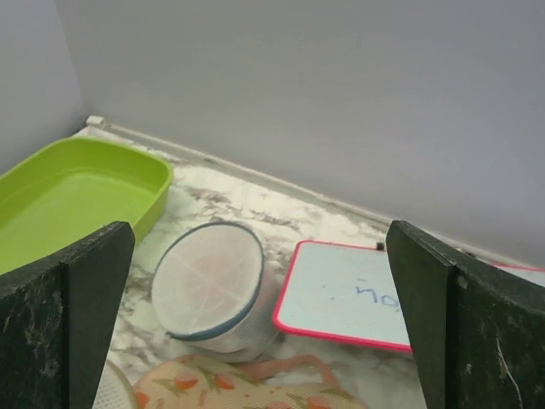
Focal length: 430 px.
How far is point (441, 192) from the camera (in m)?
0.74
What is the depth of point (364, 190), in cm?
81.2
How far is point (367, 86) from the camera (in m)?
0.69
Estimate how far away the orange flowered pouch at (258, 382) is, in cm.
54.4
